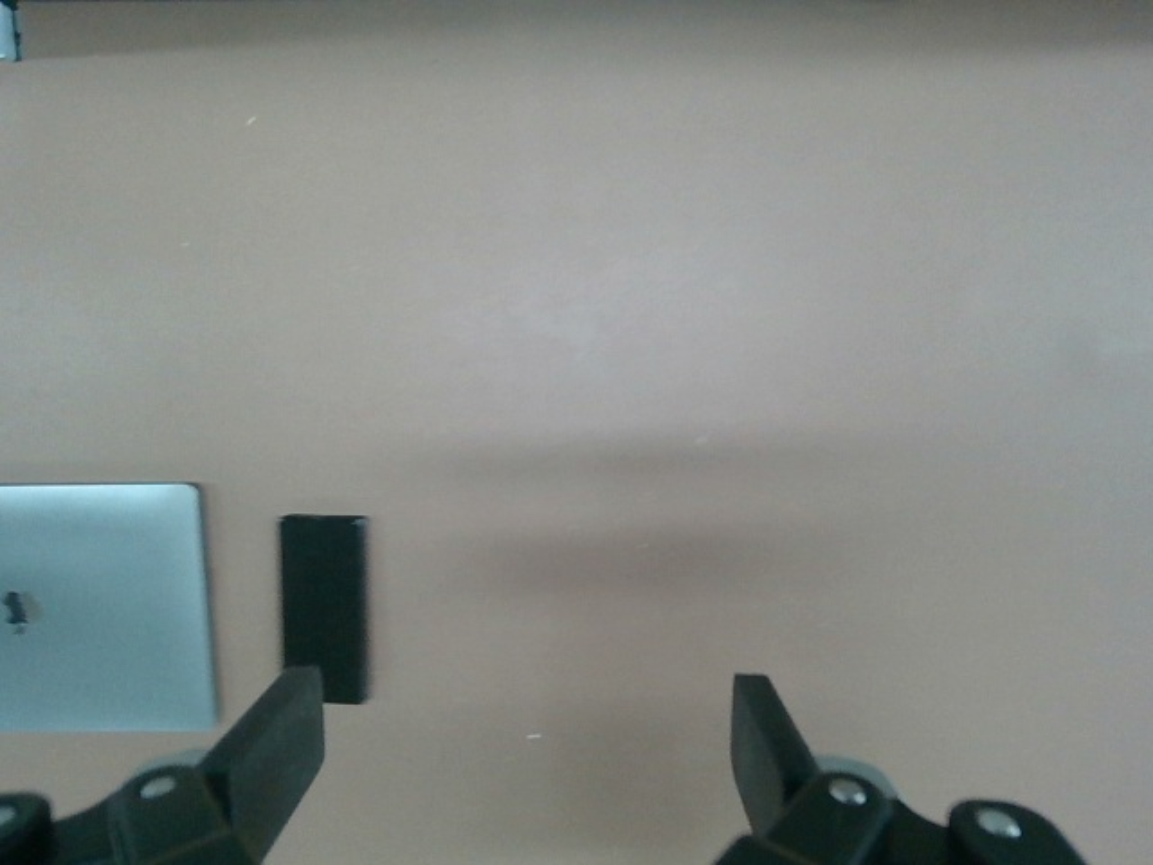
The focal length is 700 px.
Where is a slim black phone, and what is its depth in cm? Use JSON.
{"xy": [321, 548], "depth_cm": 57.1}
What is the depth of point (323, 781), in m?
0.59
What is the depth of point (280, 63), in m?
0.54
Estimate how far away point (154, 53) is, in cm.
54.2
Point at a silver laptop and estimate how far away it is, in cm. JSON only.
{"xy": [105, 629], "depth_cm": 58.1}
